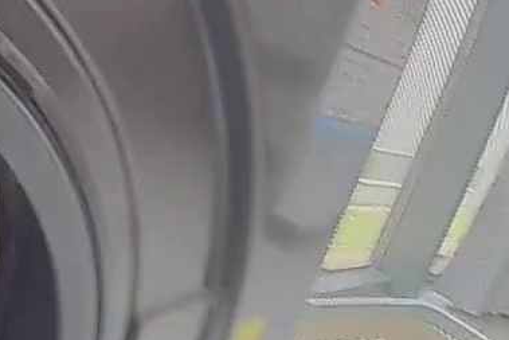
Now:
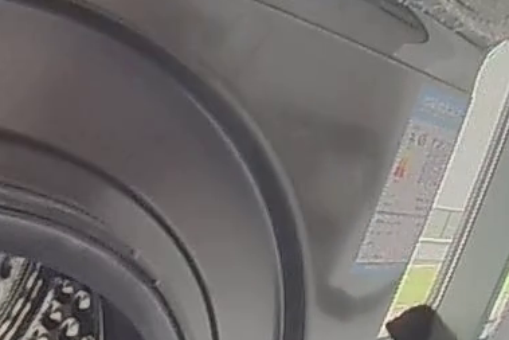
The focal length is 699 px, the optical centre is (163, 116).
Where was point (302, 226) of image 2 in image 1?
[250, 57]
